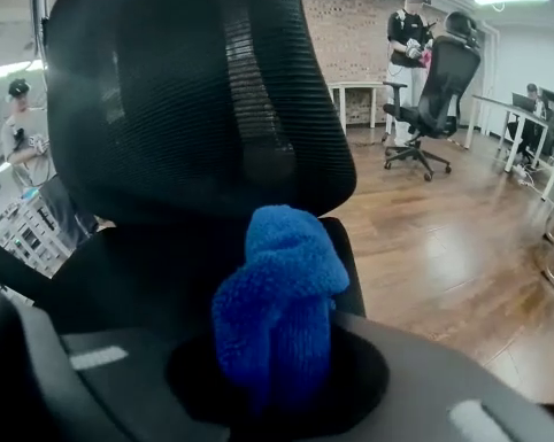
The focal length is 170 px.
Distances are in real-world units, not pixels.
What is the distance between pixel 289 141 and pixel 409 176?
156.9 centimetres

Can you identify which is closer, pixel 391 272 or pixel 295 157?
pixel 295 157

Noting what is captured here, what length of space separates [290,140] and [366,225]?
0.906 meters

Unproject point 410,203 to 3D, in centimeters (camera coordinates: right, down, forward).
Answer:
(88.0, -11.3, 96.7)

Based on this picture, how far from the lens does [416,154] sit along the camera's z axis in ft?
3.993

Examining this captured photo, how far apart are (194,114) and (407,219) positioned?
3.671ft

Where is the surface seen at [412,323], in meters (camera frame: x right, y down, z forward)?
(0.490, 0.376, 0.480)

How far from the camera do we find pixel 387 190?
112.0 centimetres

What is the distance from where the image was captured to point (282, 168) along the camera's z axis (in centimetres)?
16.3

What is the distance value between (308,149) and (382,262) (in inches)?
29.94

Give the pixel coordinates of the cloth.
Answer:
(277, 307)

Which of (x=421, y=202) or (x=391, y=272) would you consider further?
(x=421, y=202)

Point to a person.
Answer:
(413,31)

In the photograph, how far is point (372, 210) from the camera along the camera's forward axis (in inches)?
38.58

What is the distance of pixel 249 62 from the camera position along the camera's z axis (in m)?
0.094

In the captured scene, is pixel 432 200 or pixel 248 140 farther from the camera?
pixel 432 200

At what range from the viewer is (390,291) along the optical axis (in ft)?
1.957

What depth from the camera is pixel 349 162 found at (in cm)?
14.6

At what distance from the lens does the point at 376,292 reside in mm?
608

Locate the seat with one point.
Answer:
[141,271]
